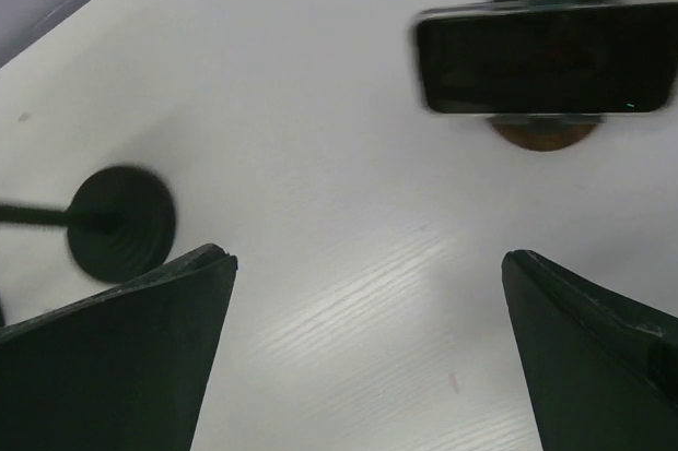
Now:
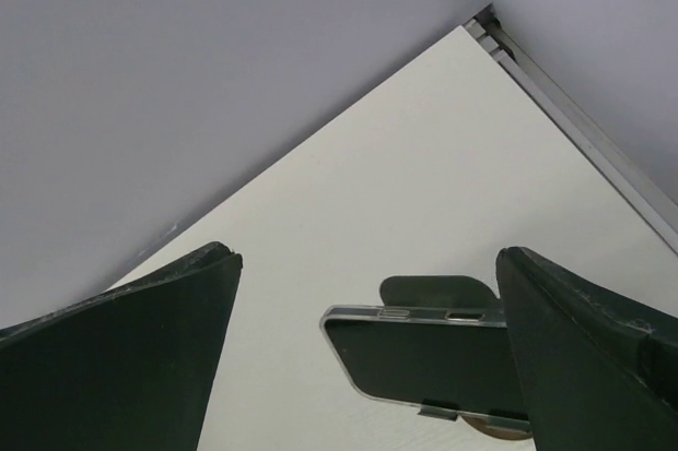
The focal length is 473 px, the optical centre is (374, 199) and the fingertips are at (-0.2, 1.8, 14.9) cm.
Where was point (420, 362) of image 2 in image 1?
[515, 60]
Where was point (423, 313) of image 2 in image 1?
[542, 2]
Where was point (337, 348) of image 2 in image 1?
[422, 55]
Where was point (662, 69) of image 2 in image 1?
out of view
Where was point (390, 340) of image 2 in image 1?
[492, 35]
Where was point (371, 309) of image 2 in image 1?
[477, 6]
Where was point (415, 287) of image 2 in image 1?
out of view
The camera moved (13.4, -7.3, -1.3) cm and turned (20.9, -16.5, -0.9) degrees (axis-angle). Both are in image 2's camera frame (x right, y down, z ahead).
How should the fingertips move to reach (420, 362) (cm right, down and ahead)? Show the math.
Match in image 1: (515, 60)
Lens distortion: small
Without the rotation = (515, 60) rotated by (-20.9, 16.5, 0.9) degrees = (675, 234)
Shift in x = 675 − 420 = 255 px
Pixels from centre = 675 − 374 = 301 px
Depth = (focal length × move right − pixels from centre × move ahead) / shift = (473 × 13.4 − 301 × (-1.3)) / 255 = (6338.2 − (-391.3)) / 255 = 6729.5 / 255 = 26.4 cm
Right of the camera = (x − centre x) × depth / focal length = (420 − 374) × 26.4 / 473 = 2.6 cm
Down from the camera = (y − centre y) × depth / focal length = (362 − 199) × 26.4 / 473 = 9.1 cm
Offset = (right, down, depth) − fingertips = (2.6, 9.1, 26.4) − (-0.2, 1.8, 14.9) = (2.8, 7.3, 11.5) cm
Would the fingertips close on that exact spot? no
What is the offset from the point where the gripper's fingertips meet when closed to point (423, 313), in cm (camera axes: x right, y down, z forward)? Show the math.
Match in image 1: (542, 2)
Lens distortion: small
Without the rotation = (542, 2) rotated by (-20.9, 16.5, 0.9) degrees = (698, 175)
Shift in x = 698 − 423 = 275 px
Pixels from centre = 698 − 374 = 324 px
Depth = (focal length × move right − pixels from centre × move ahead) / shift = (473 × 13.4 − 324 × (-1.3)) / 275 = (6338.2 − (-421.2)) / 275 = 6759.4 / 275 = 24.6 cm
Right of the camera = (x − centre x) × depth / focal length = (423 − 374) × 24.6 / 473 = 2.5 cm
Down from the camera = (y − centre y) × depth / focal length = (313 − 199) × 24.6 / 473 = 5.9 cm
Offset = (right, down, depth) − fingertips = (2.5, 5.9, 24.6) − (-0.2, 1.8, 14.9) = (2.7, 4.1, 9.7) cm
Would the fingertips close on that exact spot? no
